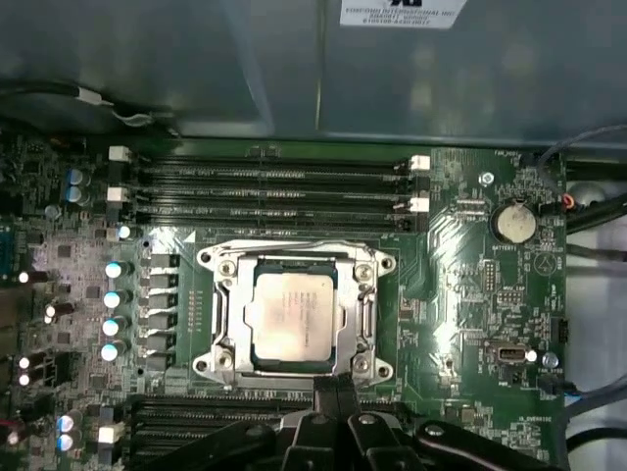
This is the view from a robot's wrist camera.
Operator: i need the depth for the cpu cover @ (231, 293)
Options: 31.2 centimeters | 19.6 centimeters
Robot: 19.6 centimeters
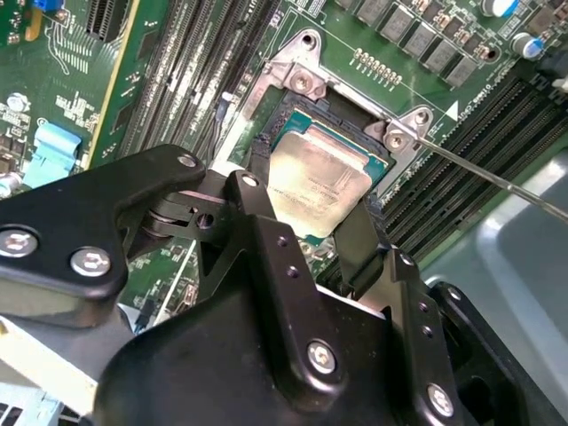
Operator: i need the depth for the cpu @ (319, 177)
Options: 26.6 centimeters | 14.3 centimeters | 7.7 centimeters
Robot: 14.3 centimeters
